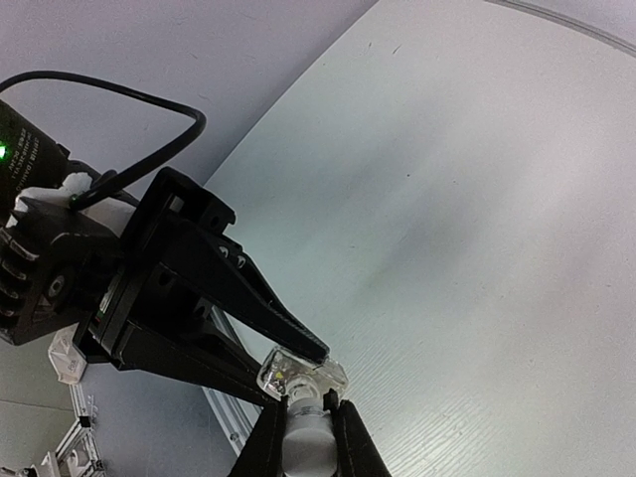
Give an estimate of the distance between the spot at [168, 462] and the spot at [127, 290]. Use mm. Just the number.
507
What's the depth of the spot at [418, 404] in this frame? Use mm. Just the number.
323
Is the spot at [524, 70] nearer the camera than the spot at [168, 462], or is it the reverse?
spot at [524, 70]
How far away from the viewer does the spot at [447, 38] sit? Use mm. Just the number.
468
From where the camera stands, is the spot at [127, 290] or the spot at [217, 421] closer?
spot at [127, 290]
